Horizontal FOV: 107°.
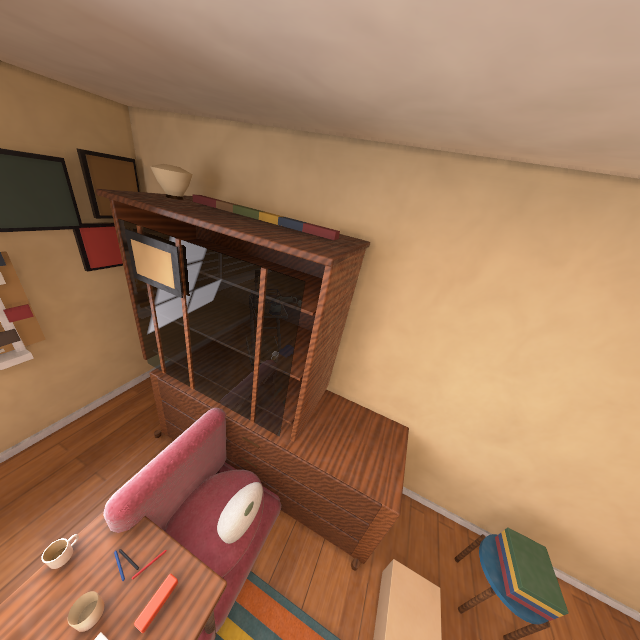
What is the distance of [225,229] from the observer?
1218mm

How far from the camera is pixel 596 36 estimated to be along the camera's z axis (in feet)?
1.379

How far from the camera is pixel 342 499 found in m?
1.711

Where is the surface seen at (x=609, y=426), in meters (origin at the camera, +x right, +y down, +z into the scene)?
(1.900, 0.699, 1.549)

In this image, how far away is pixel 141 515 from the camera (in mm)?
1388

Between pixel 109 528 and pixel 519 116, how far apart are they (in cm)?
267.0

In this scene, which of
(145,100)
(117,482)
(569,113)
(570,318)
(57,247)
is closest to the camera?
(569,113)

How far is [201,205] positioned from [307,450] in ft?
6.519

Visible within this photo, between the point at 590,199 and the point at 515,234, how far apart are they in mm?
318

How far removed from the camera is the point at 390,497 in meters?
1.635

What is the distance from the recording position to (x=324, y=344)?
5.084 feet

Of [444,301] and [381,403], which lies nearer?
[444,301]

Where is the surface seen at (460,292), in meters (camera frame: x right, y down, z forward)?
(0.951, -0.186, 1.598)

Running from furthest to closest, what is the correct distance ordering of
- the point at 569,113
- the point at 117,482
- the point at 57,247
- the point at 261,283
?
the point at 117,482 > the point at 57,247 > the point at 261,283 > the point at 569,113

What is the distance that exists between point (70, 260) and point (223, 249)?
1.362 metres

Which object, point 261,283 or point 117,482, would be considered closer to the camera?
point 261,283

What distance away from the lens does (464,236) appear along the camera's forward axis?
4.827ft

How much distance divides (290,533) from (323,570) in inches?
14.20

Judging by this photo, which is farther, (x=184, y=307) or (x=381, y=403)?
(x=381, y=403)

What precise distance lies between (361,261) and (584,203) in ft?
3.894

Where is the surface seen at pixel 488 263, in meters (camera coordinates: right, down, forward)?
(1.053, -0.353, 1.475)

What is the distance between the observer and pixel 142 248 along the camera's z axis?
1.500 metres

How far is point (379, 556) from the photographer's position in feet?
6.673
